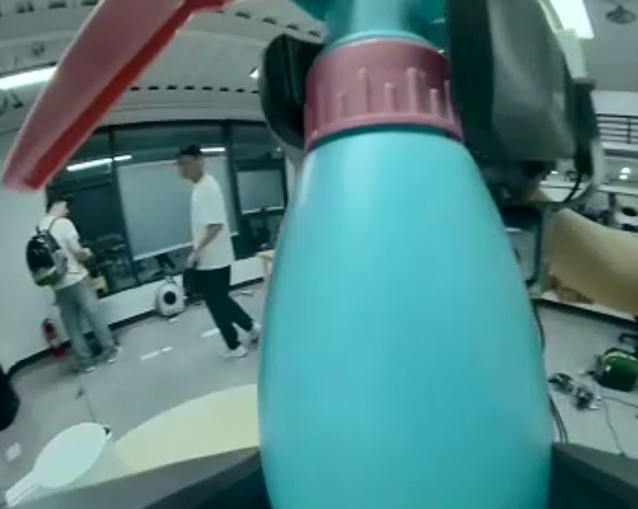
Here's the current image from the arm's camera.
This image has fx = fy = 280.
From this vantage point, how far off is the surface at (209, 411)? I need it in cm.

around 73.9 centimeters

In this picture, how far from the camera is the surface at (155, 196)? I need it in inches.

around 167.3 inches

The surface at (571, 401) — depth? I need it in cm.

around 124.8 centimeters

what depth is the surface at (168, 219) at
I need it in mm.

around 4382 millimeters

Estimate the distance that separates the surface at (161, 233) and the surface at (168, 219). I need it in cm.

around 24.6 centimeters

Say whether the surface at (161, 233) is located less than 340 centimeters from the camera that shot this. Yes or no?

no

